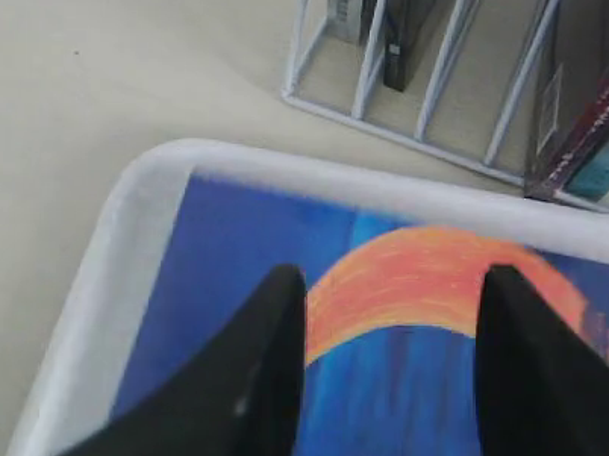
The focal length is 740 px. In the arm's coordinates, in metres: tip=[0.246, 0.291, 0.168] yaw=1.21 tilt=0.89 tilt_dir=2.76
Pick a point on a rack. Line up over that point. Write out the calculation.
Rack: at (461, 112)
Going straight down, the gripper lands at: (370, 451)
Gap right in the picture ≈ 0.038 m
Gap up in the picture ≈ 0.150 m
Picture right, in the arm's axes = (cos(yaw), sin(yaw)) = (cos(1.21), sin(1.21)) = (0.353, 0.936)
Picture up, in the arm's axes = (-sin(yaw), cos(yaw)) = (-0.936, 0.353)
Move = gap right × picture right + gap up × picture up = 0.038 × (0.353, 0.936) + 0.150 × (-0.936, 0.353) = (-0.127, 0.089) m
New position = tip + move = (0.246, 0.291) + (-0.127, 0.089) = (0.119, 0.380) m
Distance to move = √((-0.127)² + 0.089²) = 0.155 m
Already lined up (within 0.02 m)? 0.155 ≥ 0.02, so no
